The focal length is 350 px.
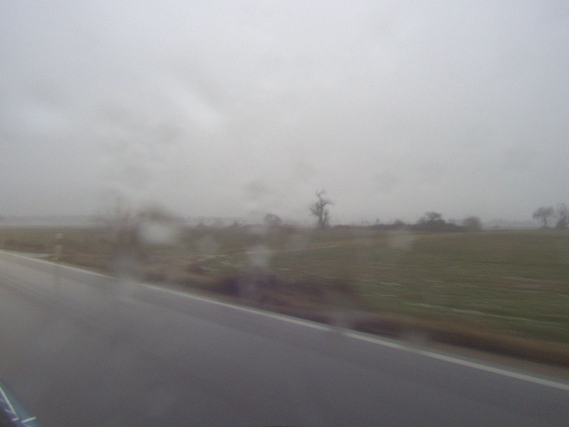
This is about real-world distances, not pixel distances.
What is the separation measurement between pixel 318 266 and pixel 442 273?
21.8 ft

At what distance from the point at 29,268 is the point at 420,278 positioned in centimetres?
1551

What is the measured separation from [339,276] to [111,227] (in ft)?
41.2

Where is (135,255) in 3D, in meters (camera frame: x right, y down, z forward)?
(-8.61, 2.35, 20.42)

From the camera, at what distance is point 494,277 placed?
16.4 m

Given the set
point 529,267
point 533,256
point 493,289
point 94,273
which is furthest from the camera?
point 533,256

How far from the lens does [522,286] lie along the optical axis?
555 inches

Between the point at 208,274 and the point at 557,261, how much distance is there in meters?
23.6

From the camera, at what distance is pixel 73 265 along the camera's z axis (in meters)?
14.1

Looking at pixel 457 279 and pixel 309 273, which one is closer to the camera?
pixel 457 279

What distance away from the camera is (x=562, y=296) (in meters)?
12.4

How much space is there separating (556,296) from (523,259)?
15.6 meters

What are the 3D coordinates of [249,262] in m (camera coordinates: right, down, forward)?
(-2.23, 3.00, 22.57)

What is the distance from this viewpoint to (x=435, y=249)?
35.3 m

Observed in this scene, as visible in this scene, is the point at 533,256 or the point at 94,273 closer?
the point at 94,273

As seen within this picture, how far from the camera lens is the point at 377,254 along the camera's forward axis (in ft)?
94.4

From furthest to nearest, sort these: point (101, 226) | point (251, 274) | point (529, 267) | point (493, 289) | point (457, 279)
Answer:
point (529, 267), point (101, 226), point (251, 274), point (457, 279), point (493, 289)

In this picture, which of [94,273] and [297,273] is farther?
[297,273]

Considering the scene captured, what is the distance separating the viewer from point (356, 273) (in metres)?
18.5

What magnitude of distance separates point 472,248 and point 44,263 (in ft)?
123

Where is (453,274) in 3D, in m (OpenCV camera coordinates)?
(8.01, 2.83, 16.92)

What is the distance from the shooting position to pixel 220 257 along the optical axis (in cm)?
2619

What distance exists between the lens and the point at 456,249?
34.2 metres
